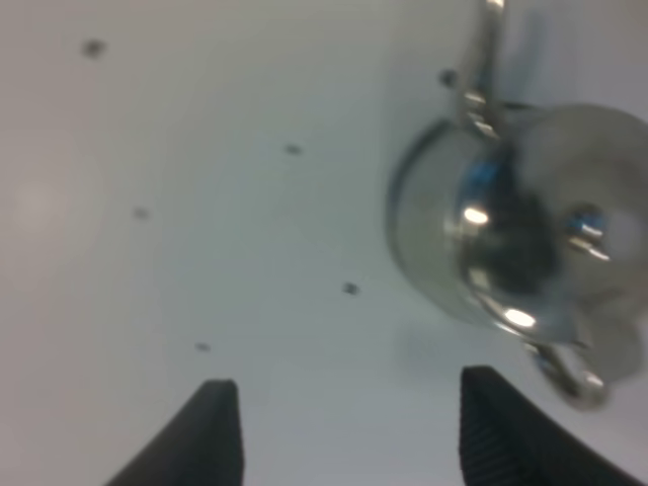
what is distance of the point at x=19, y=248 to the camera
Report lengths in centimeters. 27.5
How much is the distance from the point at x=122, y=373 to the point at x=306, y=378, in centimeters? 8.5
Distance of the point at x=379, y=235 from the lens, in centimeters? 28.6
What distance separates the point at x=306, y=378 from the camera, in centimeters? 29.2
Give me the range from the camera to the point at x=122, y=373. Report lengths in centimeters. 28.5
